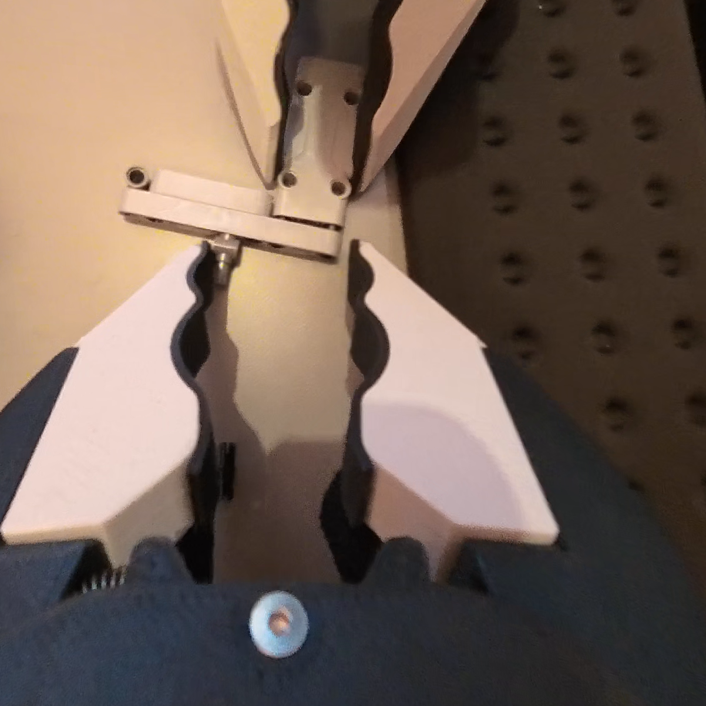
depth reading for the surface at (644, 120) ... 15.5 centimeters
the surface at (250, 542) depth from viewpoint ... 14.7 centimeters
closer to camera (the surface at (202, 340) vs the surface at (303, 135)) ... the surface at (202, 340)
